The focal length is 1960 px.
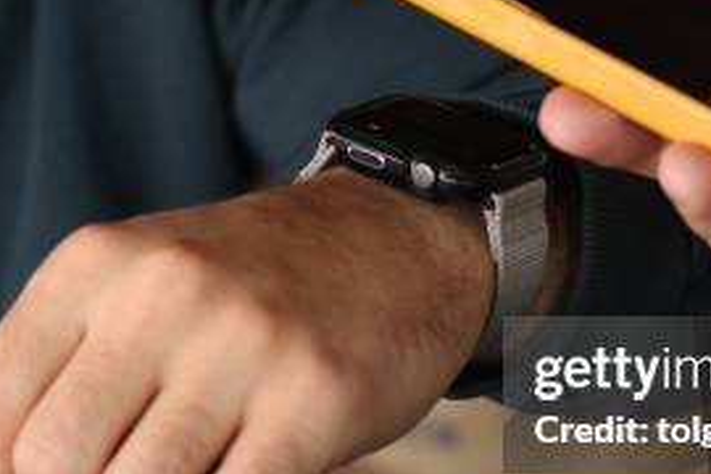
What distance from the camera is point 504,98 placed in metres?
0.83

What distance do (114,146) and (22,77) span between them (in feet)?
0.20

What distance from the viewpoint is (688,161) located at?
23.8 inches

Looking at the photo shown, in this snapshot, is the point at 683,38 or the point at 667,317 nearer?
the point at 683,38

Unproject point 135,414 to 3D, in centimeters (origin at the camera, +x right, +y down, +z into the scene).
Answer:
(-7, 6, 62)

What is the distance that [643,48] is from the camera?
25.5 inches

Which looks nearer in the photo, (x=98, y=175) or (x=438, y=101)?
(x=438, y=101)

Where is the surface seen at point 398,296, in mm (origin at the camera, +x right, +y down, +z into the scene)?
(15, 21, 687)

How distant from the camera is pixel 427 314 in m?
0.70

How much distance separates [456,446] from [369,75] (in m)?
0.27

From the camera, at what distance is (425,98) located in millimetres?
811

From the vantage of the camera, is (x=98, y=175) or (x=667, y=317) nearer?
(x=667, y=317)

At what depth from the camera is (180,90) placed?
3.36 ft

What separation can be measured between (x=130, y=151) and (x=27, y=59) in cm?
7

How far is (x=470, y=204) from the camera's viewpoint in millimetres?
748

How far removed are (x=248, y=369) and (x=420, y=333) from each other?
85 millimetres

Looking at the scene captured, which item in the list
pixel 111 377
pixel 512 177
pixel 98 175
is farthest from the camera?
pixel 98 175

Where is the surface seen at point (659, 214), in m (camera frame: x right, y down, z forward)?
(0.13, -0.01, 0.81)

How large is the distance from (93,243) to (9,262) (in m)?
0.38

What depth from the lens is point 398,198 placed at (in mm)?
743

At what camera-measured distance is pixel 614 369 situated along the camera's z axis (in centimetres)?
81

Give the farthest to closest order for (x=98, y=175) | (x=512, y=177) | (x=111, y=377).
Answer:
(x=98, y=175) → (x=512, y=177) → (x=111, y=377)

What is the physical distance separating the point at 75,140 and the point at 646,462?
1.17ft
